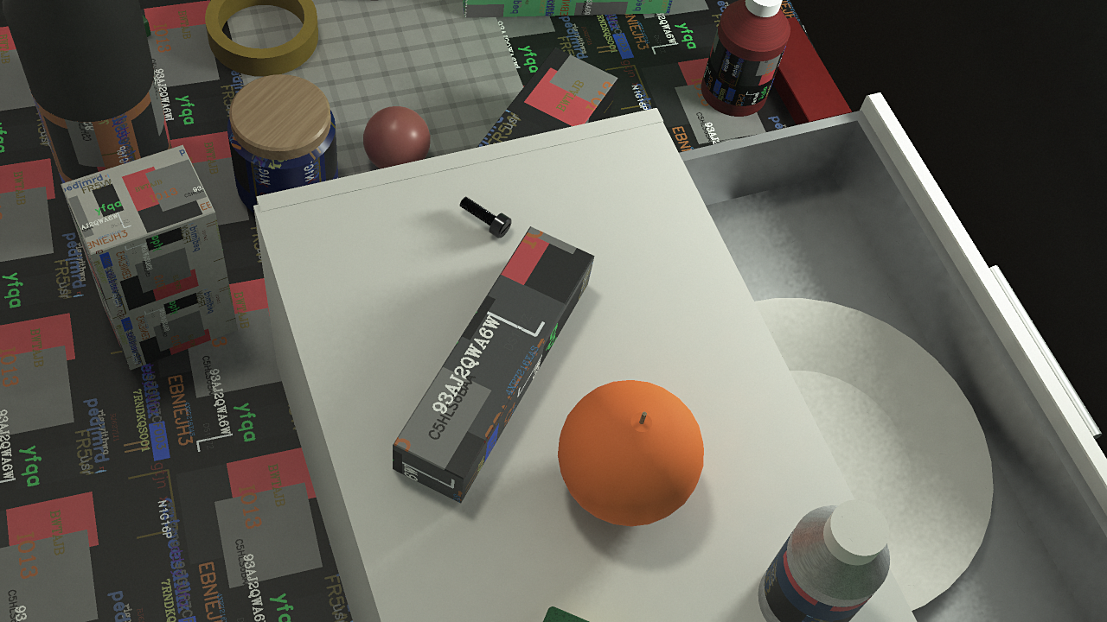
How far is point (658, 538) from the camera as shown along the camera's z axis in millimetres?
766

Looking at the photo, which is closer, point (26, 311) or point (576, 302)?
point (576, 302)

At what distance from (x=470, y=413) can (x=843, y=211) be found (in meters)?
0.408

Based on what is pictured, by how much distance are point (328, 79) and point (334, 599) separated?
1.587ft

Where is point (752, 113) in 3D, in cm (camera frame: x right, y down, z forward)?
(18.3, -18.2, 122.3)

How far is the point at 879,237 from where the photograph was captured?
100.1cm

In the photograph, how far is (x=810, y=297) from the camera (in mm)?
983

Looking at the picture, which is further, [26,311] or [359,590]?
[26,311]

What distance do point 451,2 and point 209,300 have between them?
1.370ft

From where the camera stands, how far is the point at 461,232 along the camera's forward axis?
0.864m

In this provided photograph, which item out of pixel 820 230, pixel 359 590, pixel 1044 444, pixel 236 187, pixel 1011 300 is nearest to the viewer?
pixel 359 590

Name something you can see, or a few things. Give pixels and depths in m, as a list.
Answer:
- block (806, 81): 1.221 m
- box (492, 365): 0.775 m

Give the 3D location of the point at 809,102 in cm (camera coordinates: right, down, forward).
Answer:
(23.2, -19.0, 120.8)

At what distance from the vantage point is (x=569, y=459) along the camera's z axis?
2.392ft

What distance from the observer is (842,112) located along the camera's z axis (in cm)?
120.6

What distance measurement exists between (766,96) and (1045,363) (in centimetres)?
43.3

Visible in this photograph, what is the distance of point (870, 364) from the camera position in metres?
0.946

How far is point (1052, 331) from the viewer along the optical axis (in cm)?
121.6
